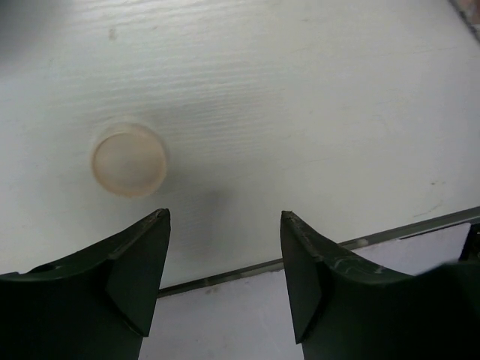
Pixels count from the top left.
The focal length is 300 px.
[request] Could a parallel gripper set to 90 mm close around the round cream compact seen at [129, 160]? Write 1 for yes and 0 for no.
[reply] 1
[request] What's the 3D distance the desk seen at [315, 90] to the round cream compact seen at [129, 160]?
[reply] 142 mm.
[request] From where this photo was taken, how far away is the desk seen at [315, 90]?
[reply] 216 mm.
[request] The round cream compact seen at [129, 160] is how far from the camera?
[reply] 196 mm.
